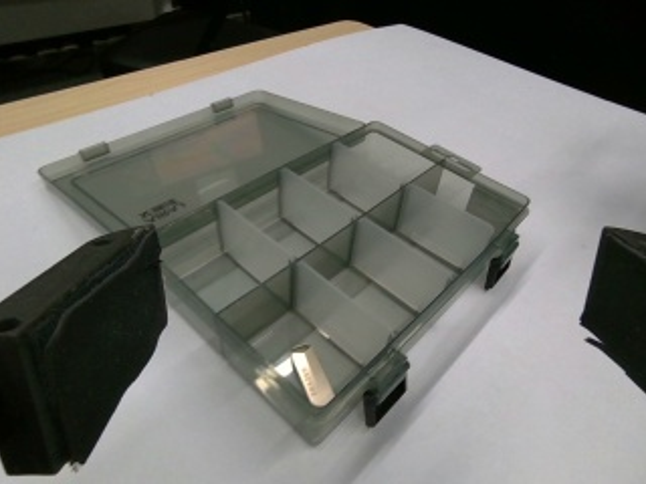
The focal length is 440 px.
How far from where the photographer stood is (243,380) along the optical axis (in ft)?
0.71

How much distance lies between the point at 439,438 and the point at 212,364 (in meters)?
0.12

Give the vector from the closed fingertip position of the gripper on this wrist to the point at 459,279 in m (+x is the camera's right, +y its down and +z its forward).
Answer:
(0.053, 0.017, 0.108)

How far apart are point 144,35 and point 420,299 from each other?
1.05 metres

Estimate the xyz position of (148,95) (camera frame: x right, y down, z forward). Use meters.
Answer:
(-0.172, -0.145, 0.444)

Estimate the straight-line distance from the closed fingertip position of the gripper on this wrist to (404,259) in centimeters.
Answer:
12.8

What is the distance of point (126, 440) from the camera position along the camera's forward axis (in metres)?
0.19

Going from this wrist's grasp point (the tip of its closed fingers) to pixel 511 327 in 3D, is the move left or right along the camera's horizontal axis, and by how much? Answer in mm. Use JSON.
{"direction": "right", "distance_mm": 94}

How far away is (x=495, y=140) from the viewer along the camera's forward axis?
1.332 feet

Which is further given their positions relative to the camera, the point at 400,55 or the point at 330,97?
the point at 400,55

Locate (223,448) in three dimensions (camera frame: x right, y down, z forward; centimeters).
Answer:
(-4.3, 9.0, 19.3)

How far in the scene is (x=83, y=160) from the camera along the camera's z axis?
324 millimetres

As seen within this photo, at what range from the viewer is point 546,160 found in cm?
38.7

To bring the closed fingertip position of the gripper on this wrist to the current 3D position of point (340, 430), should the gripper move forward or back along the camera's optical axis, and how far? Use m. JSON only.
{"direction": "forward", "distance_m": 0.091}

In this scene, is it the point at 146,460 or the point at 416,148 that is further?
the point at 416,148

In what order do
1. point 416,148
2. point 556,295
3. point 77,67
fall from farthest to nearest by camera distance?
1. point 77,67
2. point 416,148
3. point 556,295

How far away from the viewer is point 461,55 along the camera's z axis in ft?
1.84

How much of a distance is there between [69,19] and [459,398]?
172.1 centimetres

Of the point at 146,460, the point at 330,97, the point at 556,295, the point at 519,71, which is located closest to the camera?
the point at 146,460

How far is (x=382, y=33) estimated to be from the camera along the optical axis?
59.2 centimetres

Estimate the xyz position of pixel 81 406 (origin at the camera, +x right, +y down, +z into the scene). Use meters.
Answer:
(-0.035, 0.024, 0.066)

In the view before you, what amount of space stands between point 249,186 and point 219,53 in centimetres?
35.1

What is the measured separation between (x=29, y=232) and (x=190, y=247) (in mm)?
101

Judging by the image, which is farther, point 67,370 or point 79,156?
point 79,156

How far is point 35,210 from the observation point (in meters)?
0.29

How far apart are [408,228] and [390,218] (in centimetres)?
1.8

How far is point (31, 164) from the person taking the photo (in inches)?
12.98
